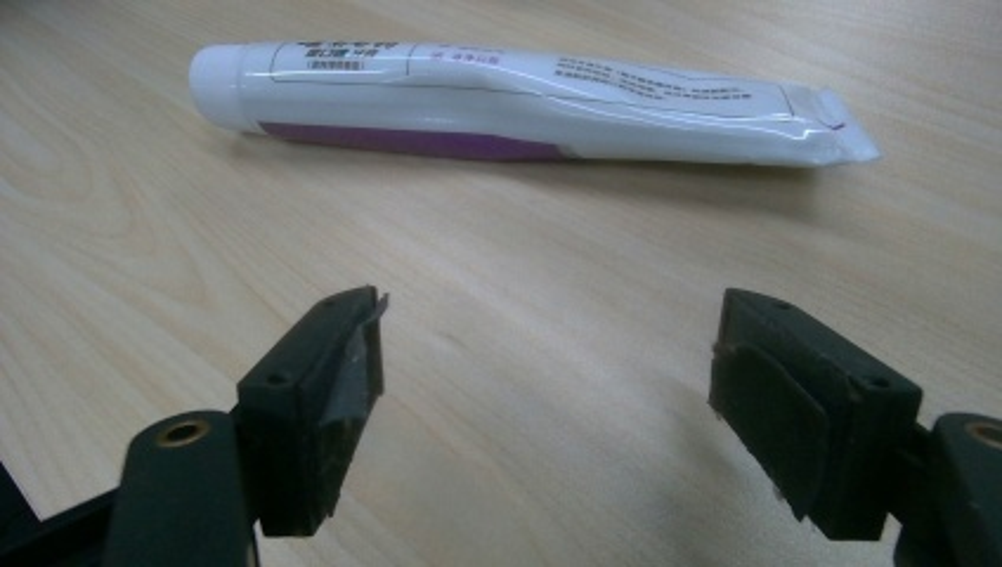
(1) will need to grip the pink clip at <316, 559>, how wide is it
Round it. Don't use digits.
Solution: Not in this picture
(2) How broad is the tube at <521, 105>? Round it. Don't use digits.
Solution: Three centimetres
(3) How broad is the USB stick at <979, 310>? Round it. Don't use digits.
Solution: Not visible
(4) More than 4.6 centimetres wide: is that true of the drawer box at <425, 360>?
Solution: Not in the image
